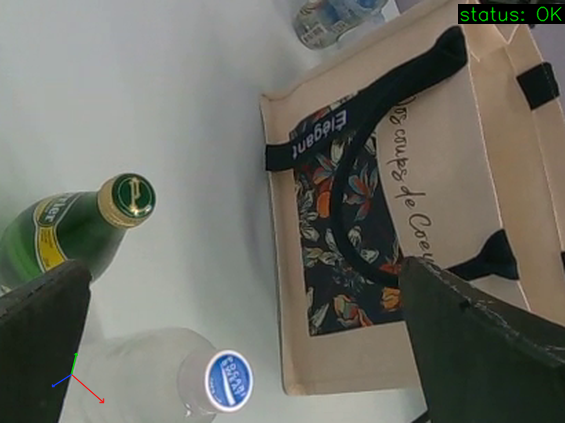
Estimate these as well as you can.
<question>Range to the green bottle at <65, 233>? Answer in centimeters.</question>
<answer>approximately 31.1 centimetres</answer>
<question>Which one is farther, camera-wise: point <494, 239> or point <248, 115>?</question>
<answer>point <248, 115></answer>
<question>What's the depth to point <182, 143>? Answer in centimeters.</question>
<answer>approximately 54.1 centimetres</answer>
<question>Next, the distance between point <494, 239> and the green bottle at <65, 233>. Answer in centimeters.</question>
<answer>approximately 28.3 centimetres</answer>
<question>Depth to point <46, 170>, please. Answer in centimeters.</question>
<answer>approximately 43.9 centimetres</answer>
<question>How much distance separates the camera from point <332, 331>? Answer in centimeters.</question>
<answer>approximately 52.3 centimetres</answer>
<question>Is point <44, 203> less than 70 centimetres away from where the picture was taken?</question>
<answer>yes</answer>
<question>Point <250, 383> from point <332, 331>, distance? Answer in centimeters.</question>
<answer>approximately 26.0 centimetres</answer>
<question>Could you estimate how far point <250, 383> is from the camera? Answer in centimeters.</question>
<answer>approximately 27.2 centimetres</answer>
